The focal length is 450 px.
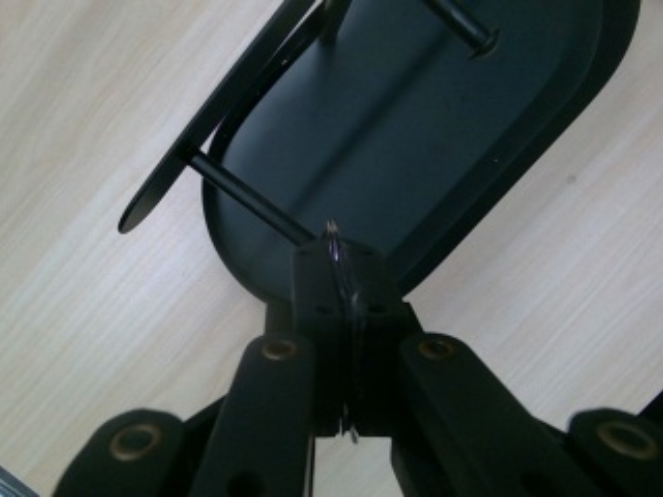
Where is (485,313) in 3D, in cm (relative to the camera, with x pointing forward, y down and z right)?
(31.2, 4.4, 10.2)

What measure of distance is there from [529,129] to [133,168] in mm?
253

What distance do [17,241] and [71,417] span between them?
12.6cm

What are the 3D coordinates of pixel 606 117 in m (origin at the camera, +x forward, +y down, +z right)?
(0.303, -0.084, 0.174)

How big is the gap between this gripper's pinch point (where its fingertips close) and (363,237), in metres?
0.18

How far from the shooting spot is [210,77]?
0.27 m

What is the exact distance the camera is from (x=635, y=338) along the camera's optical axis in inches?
12.77

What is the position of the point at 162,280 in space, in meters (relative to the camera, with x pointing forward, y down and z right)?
(0.286, 0.021, -0.111)

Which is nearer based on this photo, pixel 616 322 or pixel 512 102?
pixel 512 102

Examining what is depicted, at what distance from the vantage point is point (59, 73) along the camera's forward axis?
26.3 cm

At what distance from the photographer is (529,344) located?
318 mm

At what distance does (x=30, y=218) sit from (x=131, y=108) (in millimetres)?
97

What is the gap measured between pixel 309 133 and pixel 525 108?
0.450 feet

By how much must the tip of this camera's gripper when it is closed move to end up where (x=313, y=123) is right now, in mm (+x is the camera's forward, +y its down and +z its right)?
(168, -86, -11)

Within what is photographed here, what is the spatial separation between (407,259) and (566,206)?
11.0cm

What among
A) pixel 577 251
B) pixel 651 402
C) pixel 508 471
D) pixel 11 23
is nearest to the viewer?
pixel 508 471

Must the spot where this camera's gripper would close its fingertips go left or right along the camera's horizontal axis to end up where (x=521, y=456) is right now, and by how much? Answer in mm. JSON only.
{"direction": "right", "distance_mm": 23}

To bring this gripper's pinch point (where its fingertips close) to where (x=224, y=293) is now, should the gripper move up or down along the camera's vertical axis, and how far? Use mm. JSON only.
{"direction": "down", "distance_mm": 22}

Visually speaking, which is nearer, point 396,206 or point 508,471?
point 508,471

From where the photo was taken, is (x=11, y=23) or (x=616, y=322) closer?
(x=11, y=23)

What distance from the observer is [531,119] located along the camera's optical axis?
0.973ft

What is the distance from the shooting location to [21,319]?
0.921 ft

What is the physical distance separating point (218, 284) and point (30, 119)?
0.16m

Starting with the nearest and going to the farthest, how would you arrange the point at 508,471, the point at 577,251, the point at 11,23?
the point at 508,471, the point at 11,23, the point at 577,251

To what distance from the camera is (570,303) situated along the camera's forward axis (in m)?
0.32

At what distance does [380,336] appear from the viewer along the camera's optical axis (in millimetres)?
82

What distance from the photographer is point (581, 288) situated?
317 mm
